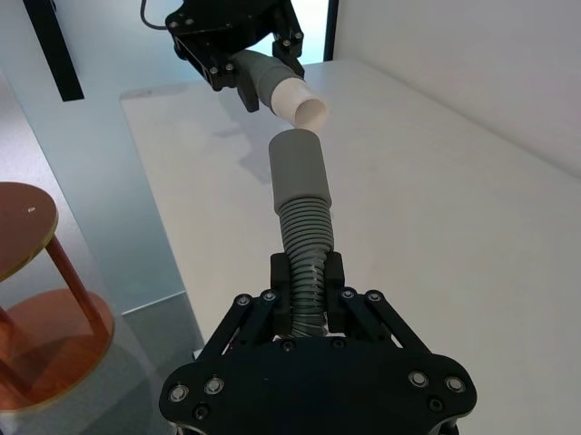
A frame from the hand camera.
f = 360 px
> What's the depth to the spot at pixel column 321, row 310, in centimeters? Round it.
The camera is 16 centimeters from the spot at pixel column 321, row 310.
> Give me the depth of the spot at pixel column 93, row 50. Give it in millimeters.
It's roughly 692 millimeters from the lens.
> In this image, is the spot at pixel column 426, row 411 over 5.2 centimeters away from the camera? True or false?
true
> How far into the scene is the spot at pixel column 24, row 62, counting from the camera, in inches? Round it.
Roughly 26 inches.
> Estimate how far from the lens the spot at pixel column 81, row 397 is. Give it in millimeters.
Approximately 1076 millimeters.
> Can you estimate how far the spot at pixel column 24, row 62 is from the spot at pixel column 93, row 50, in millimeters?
About 125 millimeters apart.
